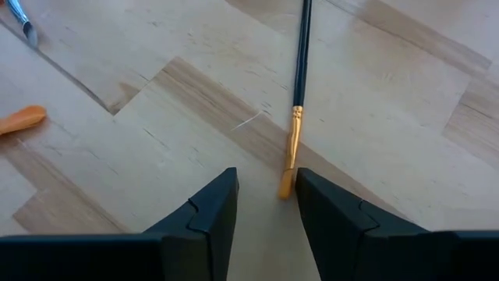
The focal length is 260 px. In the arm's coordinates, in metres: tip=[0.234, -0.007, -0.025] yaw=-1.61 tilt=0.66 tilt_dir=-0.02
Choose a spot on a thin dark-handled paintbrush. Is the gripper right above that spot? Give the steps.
Thin dark-handled paintbrush: at (300, 79)
Where the gripper would land: (272, 182)
Gap right in the image ~ 0.015 m
Gap up in the image ~ 0.052 m
Image right, in the arm's axes = (cos(yaw), sin(yaw)) = (cos(-1.61), sin(-1.61)) = (-0.039, -0.999)
Image up, in the arm's axes = (-sin(yaw), cos(yaw)) = (0.999, -0.039)
Move = gap right * image right + gap up * image up = 0.015 * (-0.039, -0.999) + 0.052 * (0.999, -0.039) = (0.051, -0.017) m
New position = tip + move = (0.234, -0.007) + (0.051, -0.017) = (0.285, -0.024) m
Distance to move = sqrt(0.051**2 + (-0.017)**2) = 0.054 m
Lined up (within 0.02 m)? 0.054 >= 0.02, so no
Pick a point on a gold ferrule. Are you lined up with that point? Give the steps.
Gold ferrule: at (293, 137)
Where the gripper would land: (272, 182)
Gap right in the image ~ 0.010 m
Gap up in the image ~ 0.020 m
Image right, in the arm's axes = (cos(yaw), sin(yaw)) = (cos(-1.61), sin(-1.61)) = (-0.039, -0.999)
Image up, in the arm's axes = (-sin(yaw), cos(yaw)) = (0.999, -0.039)
Move = gap right * image right + gap up * image up = 0.010 * (-0.039, -0.999) + 0.020 * (0.999, -0.039) = (0.020, -0.011) m
New position = tip + move = (0.234, -0.007) + (0.020, -0.011) = (0.254, -0.018) m
Distance to move = sqrt(0.020**2 + (-0.011)**2) = 0.023 m
Lined up (within 0.02 m)? 0.023 >= 0.02, so no
